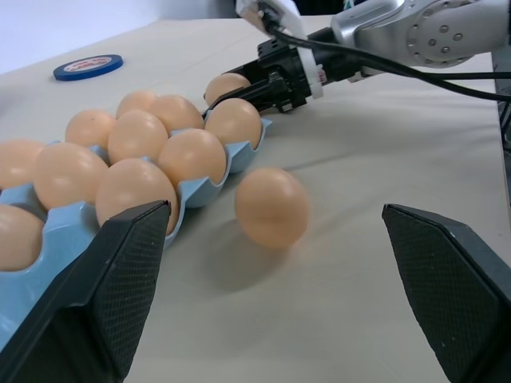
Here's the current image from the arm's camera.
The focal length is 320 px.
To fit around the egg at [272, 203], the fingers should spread 4.5 cm.
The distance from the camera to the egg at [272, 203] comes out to 16.7 cm.
